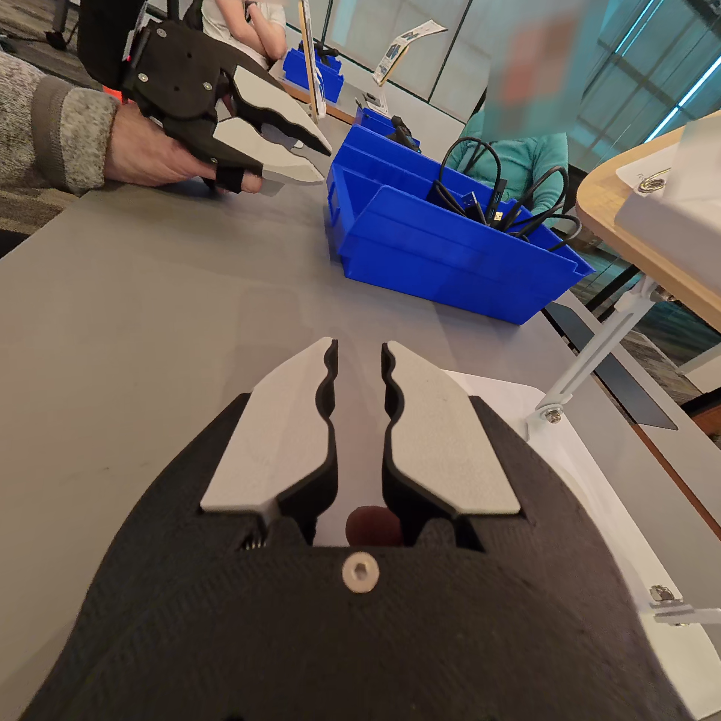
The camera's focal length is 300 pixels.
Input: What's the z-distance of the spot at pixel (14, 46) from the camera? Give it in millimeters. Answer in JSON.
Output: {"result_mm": 2077}
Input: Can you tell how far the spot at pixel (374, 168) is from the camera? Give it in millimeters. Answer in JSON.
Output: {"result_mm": 421}
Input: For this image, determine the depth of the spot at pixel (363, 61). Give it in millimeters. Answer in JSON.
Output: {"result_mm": 3862}
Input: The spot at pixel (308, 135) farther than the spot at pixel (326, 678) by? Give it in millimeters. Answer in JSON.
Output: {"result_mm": 233}
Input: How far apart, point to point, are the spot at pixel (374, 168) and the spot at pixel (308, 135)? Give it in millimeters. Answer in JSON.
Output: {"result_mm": 175}
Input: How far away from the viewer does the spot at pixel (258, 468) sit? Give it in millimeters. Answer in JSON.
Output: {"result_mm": 71}
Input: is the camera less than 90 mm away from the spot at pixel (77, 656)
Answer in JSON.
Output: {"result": true}
